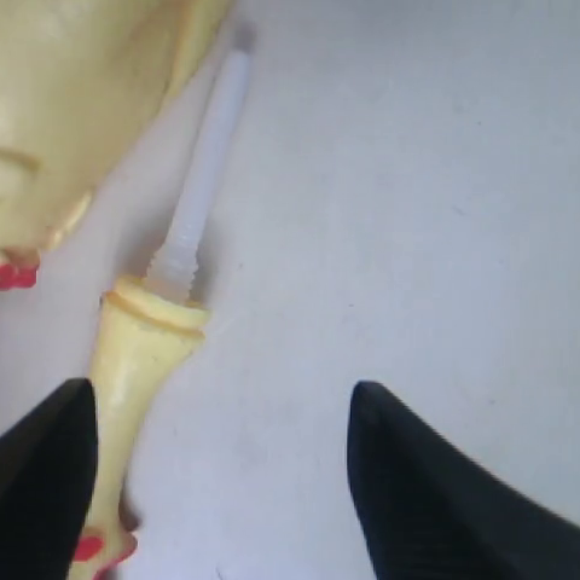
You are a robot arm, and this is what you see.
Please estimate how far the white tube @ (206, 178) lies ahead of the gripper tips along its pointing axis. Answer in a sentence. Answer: In the gripper's forward direction, the gap from the tips to the white tube @ (206, 178) measures 14.1 cm.
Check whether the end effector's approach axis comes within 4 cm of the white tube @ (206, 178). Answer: yep
